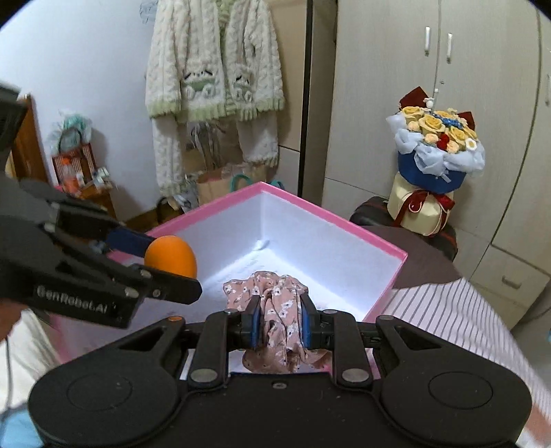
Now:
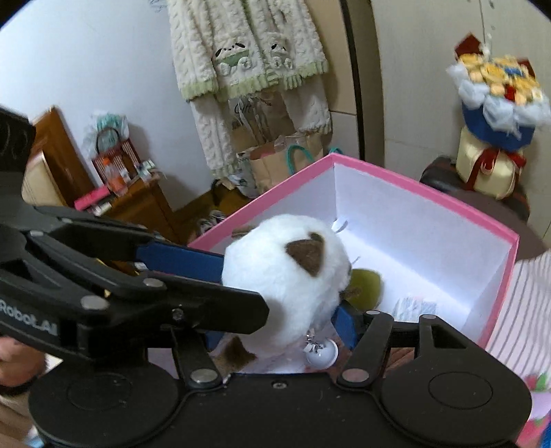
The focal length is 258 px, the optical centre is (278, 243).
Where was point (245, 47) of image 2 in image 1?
[212, 74]
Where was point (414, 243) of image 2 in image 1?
[322, 260]
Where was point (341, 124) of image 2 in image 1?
[286, 160]
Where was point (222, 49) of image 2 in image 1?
[192, 73]
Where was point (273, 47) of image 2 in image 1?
[238, 78]
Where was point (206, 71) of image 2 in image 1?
[172, 92]
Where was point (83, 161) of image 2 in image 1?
[44, 157]
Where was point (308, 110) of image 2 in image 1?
[258, 143]
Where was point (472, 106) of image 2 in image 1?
[404, 151]
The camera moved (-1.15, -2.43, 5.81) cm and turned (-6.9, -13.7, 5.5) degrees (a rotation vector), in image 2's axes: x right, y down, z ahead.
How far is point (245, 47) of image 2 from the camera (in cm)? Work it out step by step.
In image 1: (212, 74)
Lens distortion: too large to triangulate
Estimated depth ≈ 66.1 cm
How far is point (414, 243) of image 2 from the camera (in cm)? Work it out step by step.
In image 1: (322, 260)
Lens distortion: too large to triangulate
Estimated depth ≈ 23.8 cm
